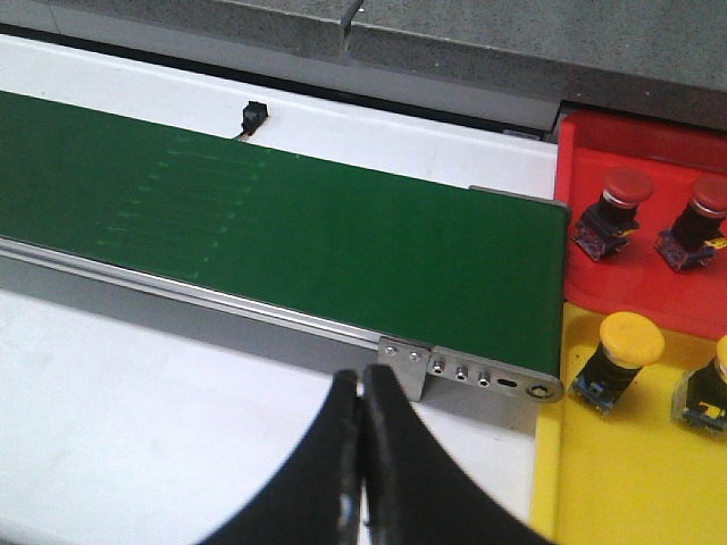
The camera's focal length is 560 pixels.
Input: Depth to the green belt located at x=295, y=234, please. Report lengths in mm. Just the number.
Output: 400
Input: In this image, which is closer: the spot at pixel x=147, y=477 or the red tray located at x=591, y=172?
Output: spot at pixel x=147, y=477
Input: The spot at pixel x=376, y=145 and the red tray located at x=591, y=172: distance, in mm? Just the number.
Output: 214
